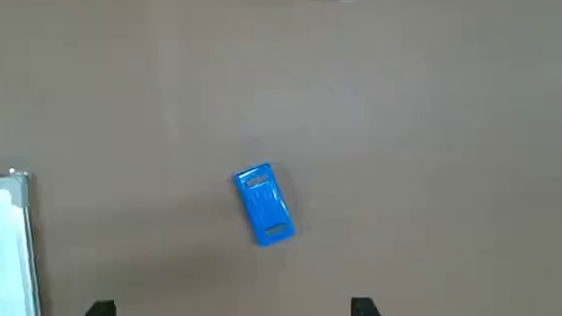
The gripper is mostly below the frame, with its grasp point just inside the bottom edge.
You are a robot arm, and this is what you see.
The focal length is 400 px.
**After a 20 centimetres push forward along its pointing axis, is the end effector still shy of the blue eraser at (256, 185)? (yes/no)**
Yes

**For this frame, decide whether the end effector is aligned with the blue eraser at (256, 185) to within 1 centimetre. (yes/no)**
No

